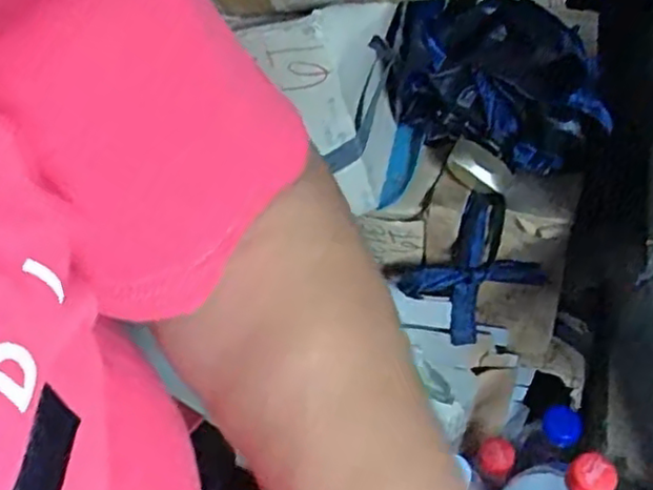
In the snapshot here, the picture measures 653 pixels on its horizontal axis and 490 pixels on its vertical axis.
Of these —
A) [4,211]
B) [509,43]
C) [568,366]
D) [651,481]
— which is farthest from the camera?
[568,366]

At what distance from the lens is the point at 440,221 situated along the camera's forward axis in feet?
1.74

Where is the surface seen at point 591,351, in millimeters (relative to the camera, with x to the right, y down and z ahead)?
(242, 97, 627)

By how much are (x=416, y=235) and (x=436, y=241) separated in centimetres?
1.7

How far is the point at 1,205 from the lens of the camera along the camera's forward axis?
14.8cm

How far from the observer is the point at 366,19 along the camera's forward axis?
0.47 metres

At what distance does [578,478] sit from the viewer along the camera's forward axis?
17.73 inches

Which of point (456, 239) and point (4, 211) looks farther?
point (456, 239)

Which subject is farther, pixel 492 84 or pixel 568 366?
pixel 568 366

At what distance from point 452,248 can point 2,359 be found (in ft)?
1.46

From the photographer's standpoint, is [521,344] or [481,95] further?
[521,344]

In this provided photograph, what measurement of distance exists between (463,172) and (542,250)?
8.4 centimetres

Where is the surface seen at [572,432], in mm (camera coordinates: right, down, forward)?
(211, 160, 588)

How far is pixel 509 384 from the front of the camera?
61.8cm

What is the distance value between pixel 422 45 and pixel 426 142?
0.09 m

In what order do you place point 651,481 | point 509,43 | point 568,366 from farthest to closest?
point 568,366, point 651,481, point 509,43

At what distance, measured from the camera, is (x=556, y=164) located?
0.55 metres

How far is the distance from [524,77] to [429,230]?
13.2 centimetres

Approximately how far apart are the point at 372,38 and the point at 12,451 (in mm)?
395

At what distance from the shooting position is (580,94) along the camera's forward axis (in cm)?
49.3

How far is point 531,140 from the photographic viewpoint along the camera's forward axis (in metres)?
0.54

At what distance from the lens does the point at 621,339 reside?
0.60 meters

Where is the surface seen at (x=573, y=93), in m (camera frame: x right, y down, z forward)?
(0.177, -0.109, 0.494)
